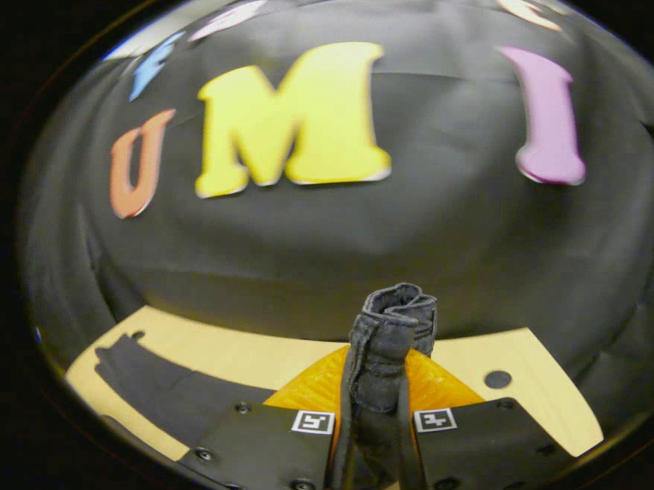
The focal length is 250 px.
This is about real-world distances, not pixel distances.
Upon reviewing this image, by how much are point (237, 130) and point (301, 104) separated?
0.137 m

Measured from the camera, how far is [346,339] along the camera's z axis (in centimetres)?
47.4

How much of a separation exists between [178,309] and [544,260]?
3.073 ft

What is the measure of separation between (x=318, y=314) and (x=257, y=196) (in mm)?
285

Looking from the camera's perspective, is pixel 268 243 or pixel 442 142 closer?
pixel 442 142

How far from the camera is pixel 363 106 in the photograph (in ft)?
1.061

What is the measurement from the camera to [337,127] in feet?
1.132

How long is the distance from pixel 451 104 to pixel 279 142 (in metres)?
0.299

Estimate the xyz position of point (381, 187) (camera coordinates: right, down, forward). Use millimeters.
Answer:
(84, -105, 366)

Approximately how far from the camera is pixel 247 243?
0.462 meters

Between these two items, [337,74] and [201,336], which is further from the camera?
[201,336]

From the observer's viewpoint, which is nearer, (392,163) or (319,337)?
(392,163)

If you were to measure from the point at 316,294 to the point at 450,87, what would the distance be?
19.59 inches

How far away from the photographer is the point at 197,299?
555 mm

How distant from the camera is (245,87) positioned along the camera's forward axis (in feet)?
1.159

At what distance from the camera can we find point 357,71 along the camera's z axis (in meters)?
0.302

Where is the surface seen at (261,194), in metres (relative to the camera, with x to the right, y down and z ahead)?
(-0.123, -0.104, 0.422)

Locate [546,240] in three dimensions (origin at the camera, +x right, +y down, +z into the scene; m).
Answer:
(0.408, -0.012, 0.309)

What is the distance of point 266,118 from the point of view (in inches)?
14.41

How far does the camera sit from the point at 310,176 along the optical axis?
0.383 metres

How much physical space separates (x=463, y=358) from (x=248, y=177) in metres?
0.541
